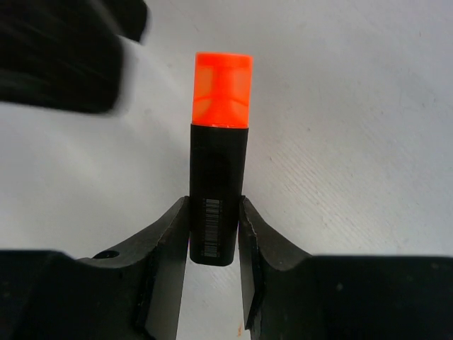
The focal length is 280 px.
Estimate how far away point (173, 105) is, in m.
0.24
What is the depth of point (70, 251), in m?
0.25
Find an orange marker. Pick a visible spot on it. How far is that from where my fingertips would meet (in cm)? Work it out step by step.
Where the fingertips would meet: pixel (214, 205), depth ≈ 14.9 cm
Orange marker: pixel (219, 129), depth ≈ 12.6 cm
Ahead = object depth − fingertip depth = 12.6 − 14.9 = -2.3 cm
Right of the fingertips ≈ 0.3 cm
Down from the fingertips ≈ -3.7 cm
Distance = √(ahead² + right² + down²) = √((-2.3)² + 0.3² + (-3.7)²) = 4.4 cm
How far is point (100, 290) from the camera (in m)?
0.05
